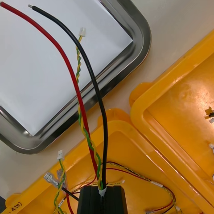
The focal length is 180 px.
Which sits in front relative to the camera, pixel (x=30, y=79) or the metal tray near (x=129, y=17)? The metal tray near (x=129, y=17).
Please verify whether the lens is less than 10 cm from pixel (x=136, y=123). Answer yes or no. No.
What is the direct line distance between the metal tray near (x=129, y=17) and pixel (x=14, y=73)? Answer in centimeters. 18 cm.
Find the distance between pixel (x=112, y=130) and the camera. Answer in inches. 8 in.
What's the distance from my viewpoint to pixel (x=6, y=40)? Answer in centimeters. 24 cm.
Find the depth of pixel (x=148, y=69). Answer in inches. 10 in.
